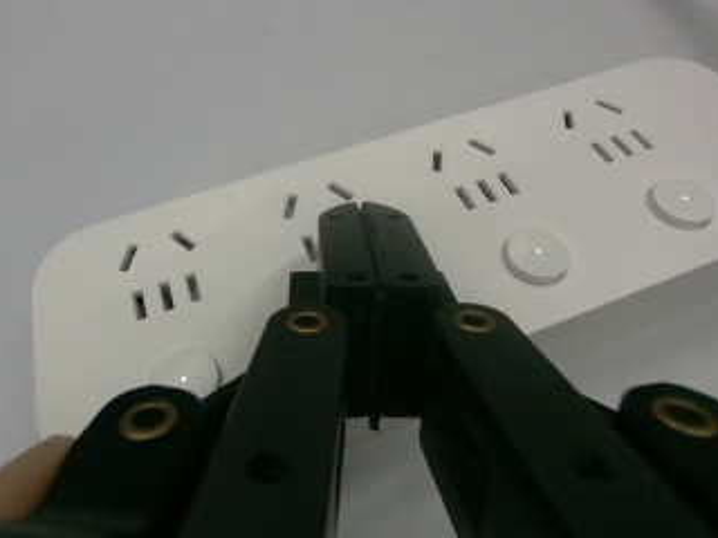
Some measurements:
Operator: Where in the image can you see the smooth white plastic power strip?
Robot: (526, 225)
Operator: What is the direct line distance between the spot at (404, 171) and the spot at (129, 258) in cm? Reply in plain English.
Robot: Straight line: 7.6cm.
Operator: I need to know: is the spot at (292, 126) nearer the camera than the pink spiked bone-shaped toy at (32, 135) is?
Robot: I don't see any pink spiked bone-shaped toy in this image.
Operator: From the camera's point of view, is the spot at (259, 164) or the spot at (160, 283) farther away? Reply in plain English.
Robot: Farther: the spot at (259, 164)
